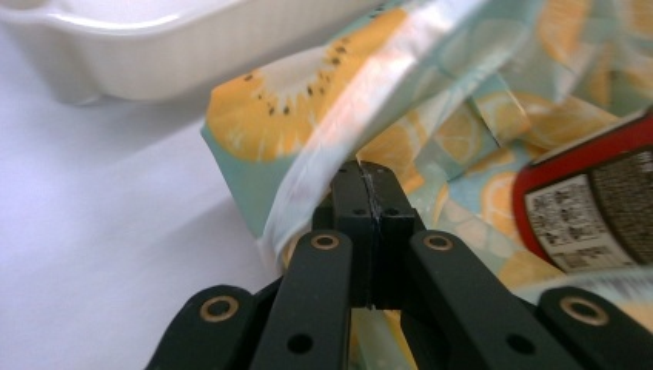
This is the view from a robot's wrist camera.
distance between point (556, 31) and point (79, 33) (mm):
164
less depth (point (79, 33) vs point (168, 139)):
point (79, 33)
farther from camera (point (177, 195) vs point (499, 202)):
point (499, 202)
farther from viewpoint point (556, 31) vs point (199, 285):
point (556, 31)
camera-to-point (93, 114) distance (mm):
113
